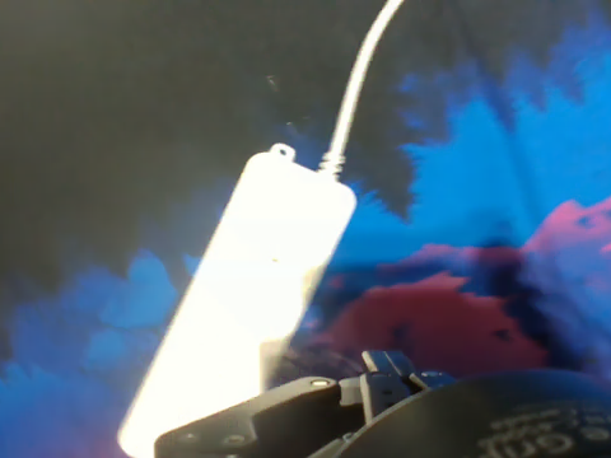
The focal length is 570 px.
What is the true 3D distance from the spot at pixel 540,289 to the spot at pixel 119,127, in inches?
12.0
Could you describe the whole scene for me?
A bright, overexposed white object, which looks like a power strip, lies at a slant with its cord running up out of view. The surface under it has a pattern of dark grey, vivid blue and pinkish red patches. Part of a black gripper reaches in from the bottom edge.
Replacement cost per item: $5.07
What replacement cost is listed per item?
$5.07
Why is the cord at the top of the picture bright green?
It isn't green; the cord is white.
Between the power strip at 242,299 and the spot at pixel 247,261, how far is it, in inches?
1.1
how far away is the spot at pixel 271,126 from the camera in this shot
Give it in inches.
15.1
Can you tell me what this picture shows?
A robot gripper is close to a white, elongated object with a cord, lying on a colorful dark, blue and red surface.
